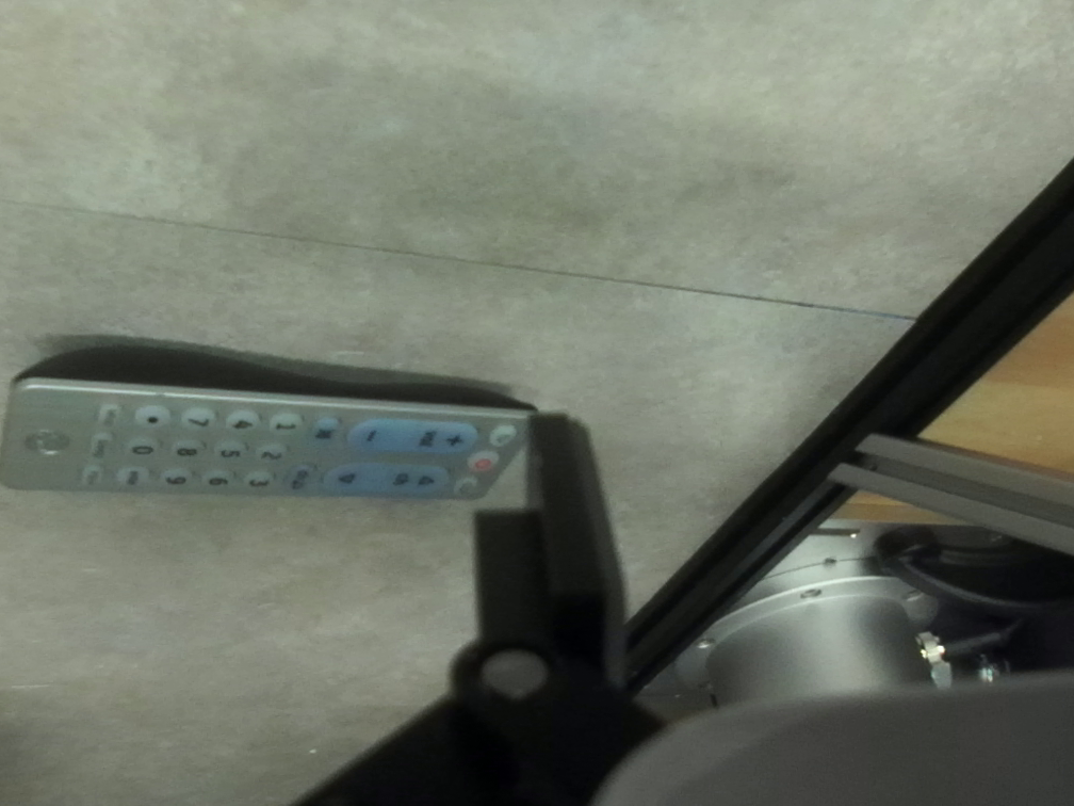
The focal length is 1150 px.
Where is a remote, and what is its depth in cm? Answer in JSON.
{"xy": [136, 418], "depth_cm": 30.3}
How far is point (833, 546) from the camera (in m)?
0.51
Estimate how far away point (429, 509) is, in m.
0.42
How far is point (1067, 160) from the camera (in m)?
0.32
